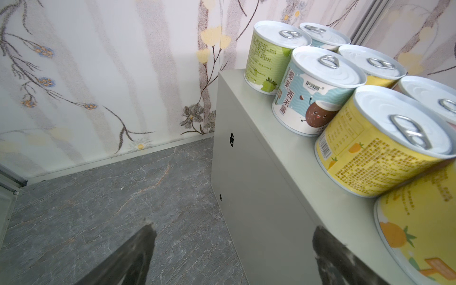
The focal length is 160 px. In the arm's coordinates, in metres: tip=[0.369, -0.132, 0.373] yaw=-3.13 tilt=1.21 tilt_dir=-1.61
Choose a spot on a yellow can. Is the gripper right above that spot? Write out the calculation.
Yellow can: at (385, 138)
Going straight down, the gripper lands at: (208, 279)
Error right in the picture ≈ 0.100 m
Error up in the picture ≈ 0.047 m
Picture right, in the arm's axes = (cos(yaw), sin(yaw)) = (cos(-3.13), sin(-3.13)) = (-1.000, -0.012)
Picture up, in the arm's axes = (-sin(yaw), cos(yaw)) = (0.012, -1.000)
Move = error right × picture right + error up × picture up = 0.100 × (-1.000, -0.012) + 0.047 × (0.012, -1.000) = (-0.099, -0.048) m
New position = tip + move = (0.369, -0.132) + (-0.099, -0.048) = (0.270, -0.180) m
Distance to move = √((-0.099)² + (-0.048)²) = 0.110 m
Lined up (within 0.02 m)? 0.110 ≥ 0.02, so no
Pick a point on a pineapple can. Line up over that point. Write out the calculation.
Pineapple can: at (276, 37)
Going straight down, the gripper lands at: (208, 279)
Error right in the picture ≈ 0.046 m
Error up in the picture ≈ 0.185 m
Picture right, in the arm's axes = (cos(yaw), sin(yaw)) = (cos(-3.13), sin(-3.13)) = (-1.000, -0.012)
Picture up, in the arm's axes = (-sin(yaw), cos(yaw)) = (0.012, -1.000)
Move = error right × picture right + error up × picture up = 0.046 × (-1.000, -0.012) + 0.185 × (0.012, -1.000) = (-0.044, -0.186) m
New position = tip + move = (0.369, -0.132) + (-0.044, -0.186) = (0.325, -0.318) m
Distance to move = √((-0.044)² + (-0.186)²) = 0.191 m
Lined up already (within 0.02 m)? 0.191 ≥ 0.02, so no
